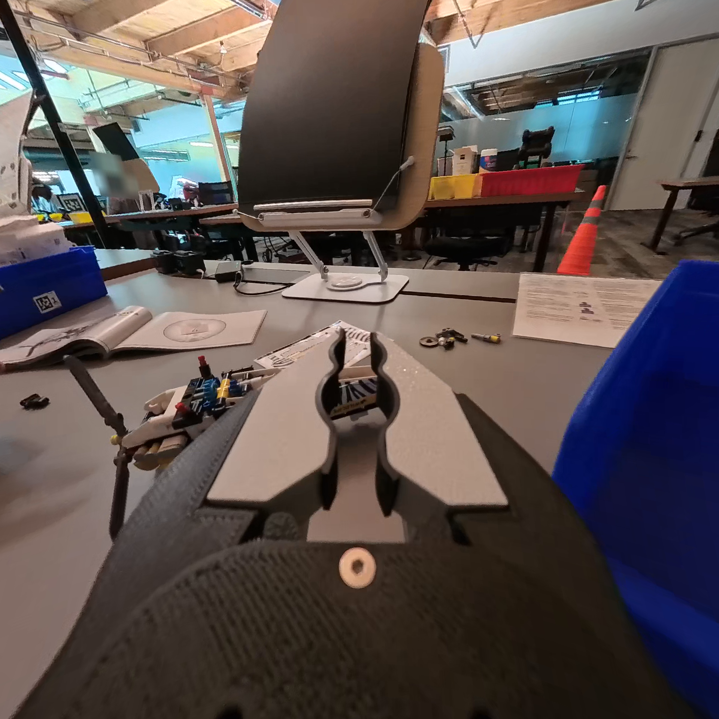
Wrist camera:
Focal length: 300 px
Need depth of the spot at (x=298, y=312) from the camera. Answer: About 0.503 meters.
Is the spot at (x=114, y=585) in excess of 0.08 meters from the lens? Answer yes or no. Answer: No.
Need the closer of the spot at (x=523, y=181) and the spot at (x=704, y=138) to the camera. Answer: The spot at (x=523, y=181).
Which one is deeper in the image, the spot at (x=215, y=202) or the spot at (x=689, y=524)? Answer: The spot at (x=215, y=202).
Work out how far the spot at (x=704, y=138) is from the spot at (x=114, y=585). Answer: About 8.335 meters.
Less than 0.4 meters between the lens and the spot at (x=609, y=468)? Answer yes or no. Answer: Yes.
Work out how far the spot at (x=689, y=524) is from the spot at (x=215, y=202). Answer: About 3.516 meters.
